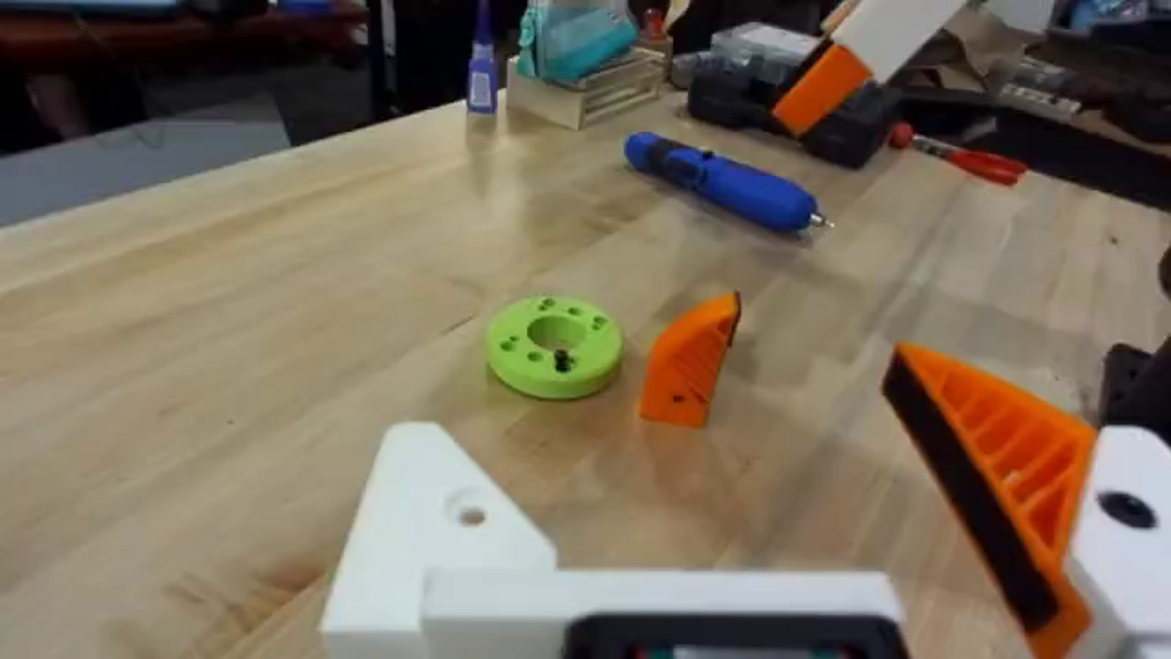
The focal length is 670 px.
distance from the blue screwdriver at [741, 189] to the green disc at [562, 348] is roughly 27.7 cm
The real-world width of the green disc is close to 8.4 cm.
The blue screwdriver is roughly 4.4 cm across.
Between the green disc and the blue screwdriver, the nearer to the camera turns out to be the green disc.
